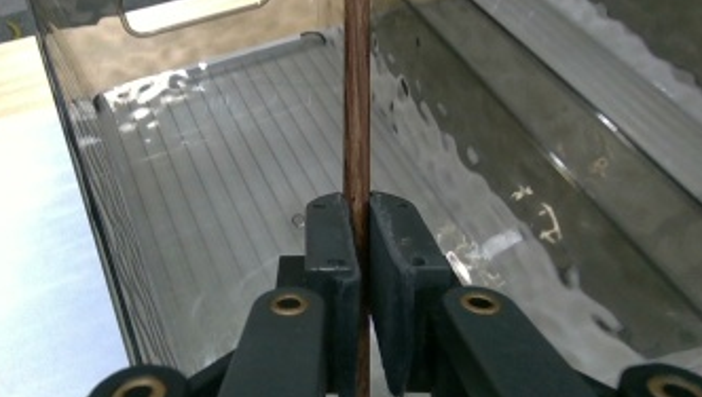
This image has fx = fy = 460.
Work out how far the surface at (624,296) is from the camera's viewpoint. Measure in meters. about 0.161 meters
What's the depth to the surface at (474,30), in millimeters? about 219 millimeters
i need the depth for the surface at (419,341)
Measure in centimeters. about 7.8 centimeters
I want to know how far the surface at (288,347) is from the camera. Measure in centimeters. about 6.1 centimeters
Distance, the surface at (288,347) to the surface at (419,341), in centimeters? about 2.6 centimeters
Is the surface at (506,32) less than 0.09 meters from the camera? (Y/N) N
